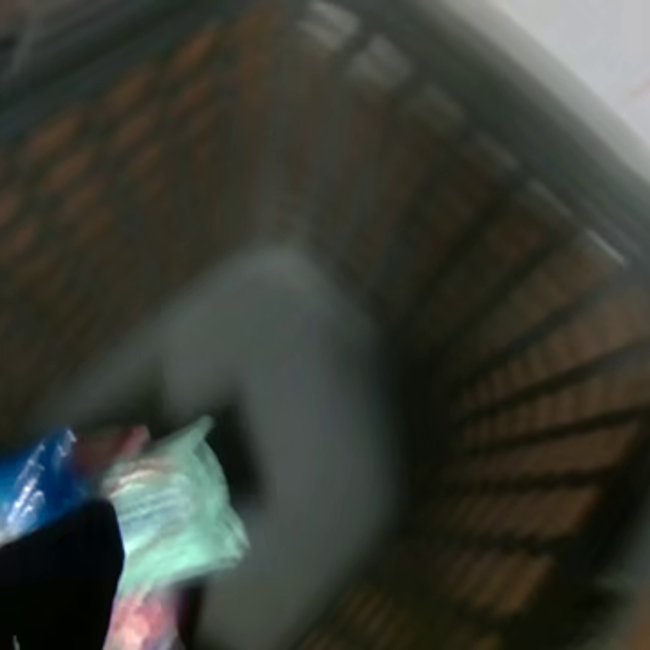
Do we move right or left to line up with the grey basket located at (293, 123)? Easy: left.
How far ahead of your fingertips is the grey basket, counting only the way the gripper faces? Roughly 0.306 metres ahead of the tips.
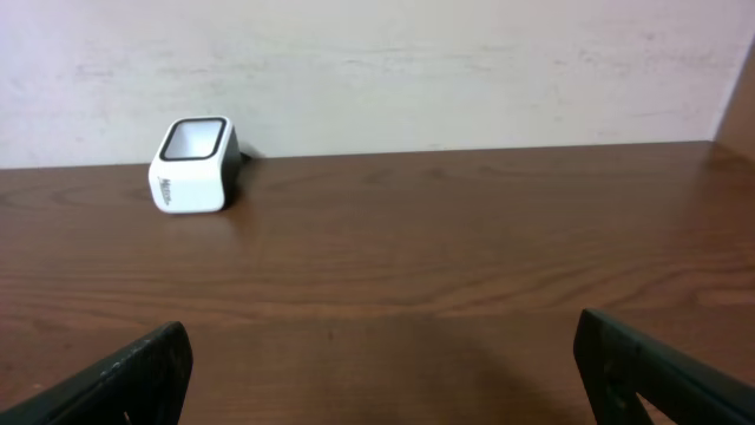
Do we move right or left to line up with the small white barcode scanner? Easy: left.
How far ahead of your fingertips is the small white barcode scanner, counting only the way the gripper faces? Roughly 0.353 metres ahead of the tips.
